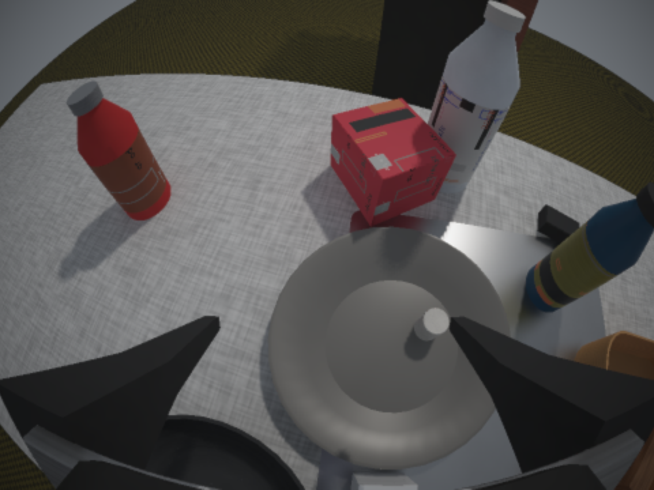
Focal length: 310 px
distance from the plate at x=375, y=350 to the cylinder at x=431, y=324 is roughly 4.8 centimetres
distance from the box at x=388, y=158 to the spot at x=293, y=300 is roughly 13.3 centimetres
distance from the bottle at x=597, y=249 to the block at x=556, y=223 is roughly 11.8 centimetres
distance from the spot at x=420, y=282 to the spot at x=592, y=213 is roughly 28.8 centimetres
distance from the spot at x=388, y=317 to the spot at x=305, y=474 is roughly 14.0 centimetres
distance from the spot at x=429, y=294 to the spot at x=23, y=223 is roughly 51.2 centimetres
